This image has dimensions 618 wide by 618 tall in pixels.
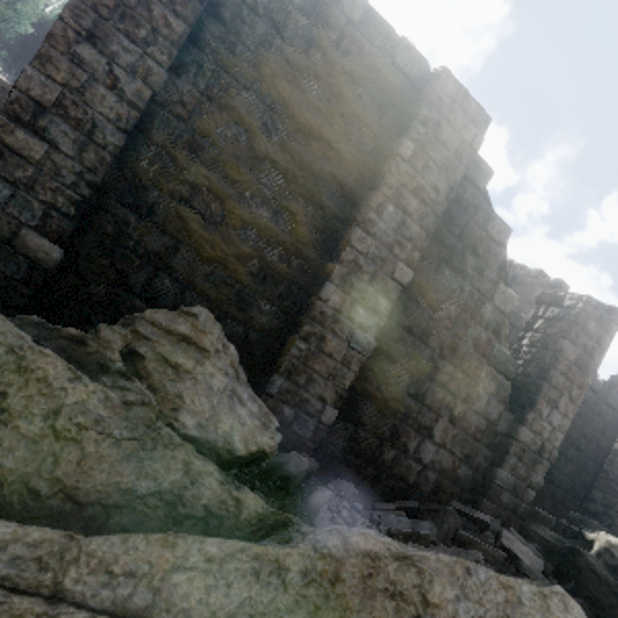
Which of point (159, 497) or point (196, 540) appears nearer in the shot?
point (196, 540)

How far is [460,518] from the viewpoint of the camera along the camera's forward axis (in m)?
10.8

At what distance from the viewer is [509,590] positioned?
720 cm

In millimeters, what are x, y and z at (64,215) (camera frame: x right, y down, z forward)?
(-3025, -1113, 8786)

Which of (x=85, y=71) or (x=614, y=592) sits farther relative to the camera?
(x=614, y=592)

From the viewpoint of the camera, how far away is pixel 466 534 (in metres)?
10.2

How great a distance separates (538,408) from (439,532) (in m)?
3.95

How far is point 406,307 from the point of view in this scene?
1157 cm

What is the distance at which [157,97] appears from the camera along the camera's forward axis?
9.49m

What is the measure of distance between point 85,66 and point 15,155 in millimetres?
1399

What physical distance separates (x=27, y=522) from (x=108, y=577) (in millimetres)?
1135

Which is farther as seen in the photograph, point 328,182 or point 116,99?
point 328,182

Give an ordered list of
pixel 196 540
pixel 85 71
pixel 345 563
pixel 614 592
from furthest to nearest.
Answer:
pixel 614 592 → pixel 85 71 → pixel 345 563 → pixel 196 540

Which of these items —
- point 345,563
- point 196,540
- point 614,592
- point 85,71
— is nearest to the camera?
point 196,540

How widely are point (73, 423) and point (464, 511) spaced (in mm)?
7372

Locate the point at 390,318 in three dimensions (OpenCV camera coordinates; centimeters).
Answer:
(144, 20, 1142)

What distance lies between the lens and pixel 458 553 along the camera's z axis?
9839mm

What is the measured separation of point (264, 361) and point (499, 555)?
490 cm

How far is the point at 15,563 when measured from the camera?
5.39 metres

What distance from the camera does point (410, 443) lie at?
468 inches

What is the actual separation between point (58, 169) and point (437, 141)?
584 cm

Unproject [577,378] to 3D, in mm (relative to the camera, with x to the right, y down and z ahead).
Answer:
(5653, 1465, 13332)

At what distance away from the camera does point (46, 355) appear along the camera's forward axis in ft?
22.4
